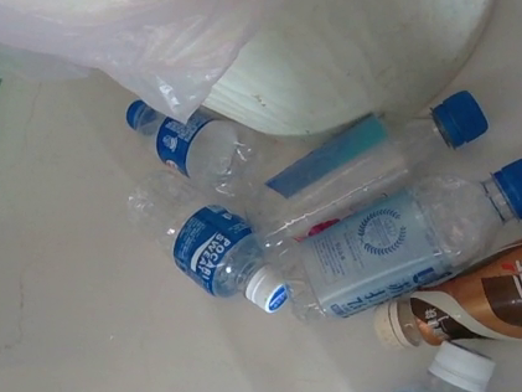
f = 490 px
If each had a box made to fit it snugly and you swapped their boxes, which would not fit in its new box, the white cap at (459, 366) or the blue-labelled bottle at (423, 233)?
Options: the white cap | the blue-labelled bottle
the blue-labelled bottle
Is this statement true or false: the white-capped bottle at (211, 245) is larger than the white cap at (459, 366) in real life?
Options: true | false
true
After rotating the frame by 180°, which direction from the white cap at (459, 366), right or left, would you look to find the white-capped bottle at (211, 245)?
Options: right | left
right
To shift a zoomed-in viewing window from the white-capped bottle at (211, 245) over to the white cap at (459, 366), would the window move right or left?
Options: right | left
right
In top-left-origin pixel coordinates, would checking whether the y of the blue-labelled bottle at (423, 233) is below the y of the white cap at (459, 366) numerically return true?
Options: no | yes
yes
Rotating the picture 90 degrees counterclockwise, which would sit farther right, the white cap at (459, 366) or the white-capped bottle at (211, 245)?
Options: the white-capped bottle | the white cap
the white cap
